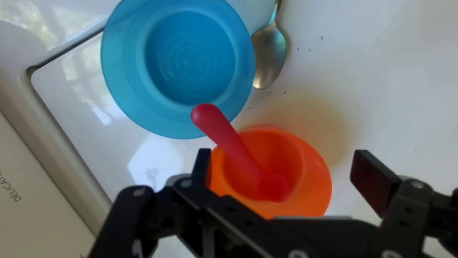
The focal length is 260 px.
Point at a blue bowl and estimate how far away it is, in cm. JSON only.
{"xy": [125, 71], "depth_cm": 22.5}
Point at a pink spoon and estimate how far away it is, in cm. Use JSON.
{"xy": [237, 150], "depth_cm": 20.9}
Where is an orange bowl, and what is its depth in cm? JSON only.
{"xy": [316, 175], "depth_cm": 24.1}
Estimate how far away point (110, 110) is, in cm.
26.9
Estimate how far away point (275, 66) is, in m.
0.22
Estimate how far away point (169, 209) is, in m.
0.11
